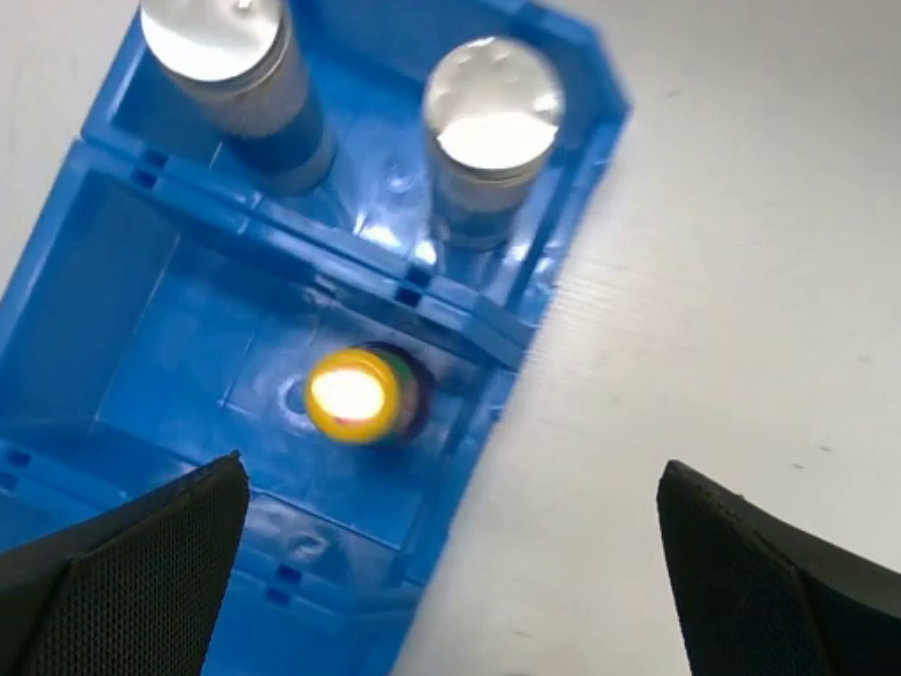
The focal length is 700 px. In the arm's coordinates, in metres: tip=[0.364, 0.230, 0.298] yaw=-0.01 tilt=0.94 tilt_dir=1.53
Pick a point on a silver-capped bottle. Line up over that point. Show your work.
Silver-capped bottle: at (217, 23)
Spot straight below the gripper: (449, 449)
Error right in the image ≈ -0.099 m
Error up in the image ≈ 0.177 m
Image right, in the arm's axes = (cos(yaw), sin(yaw)) = (cos(-0.01), sin(-0.01)) = (1.000, -0.010)
Image up, in the arm's axes = (-sin(yaw), cos(yaw)) = (0.010, 1.000)
Move = error right × image right + error up × image up = -0.099 × (1.000, -0.010) + 0.177 × (0.010, 1.000) = (-0.097, 0.178) m
Target = tip + move = (0.364, 0.230) + (-0.097, 0.178) = (0.267, 0.408) m
Length of the move = √((-0.097)² + 0.178²) = 0.203 m
Lined up before the move (within 0.02 m)? 0.203 ≥ 0.02, so no
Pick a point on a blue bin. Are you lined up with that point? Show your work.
Blue bin: at (375, 23)
Spot straight below the gripper: (449, 449)
Error right in the image ≈ -0.046 m
Error up in the image ≈ 0.243 m
Image right, in the arm's axes = (cos(yaw), sin(yaw)) = (cos(-0.01), sin(-0.01)) = (1.000, -0.010)
Image up, in the arm's axes = (-sin(yaw), cos(yaw)) = (0.010, 1.000)
Move = error right × image right + error up × image up = -0.046 × (1.000, -0.010) + 0.243 × (0.010, 1.000) = (-0.044, 0.243) m
Target = tip + move = (0.364, 0.230) + (-0.044, 0.243) = (0.320, 0.473) m
Length of the move = √((-0.044)² + 0.243²) = 0.247 m
Lined up (within 0.02 m)? 0.247 ≥ 0.02, so no
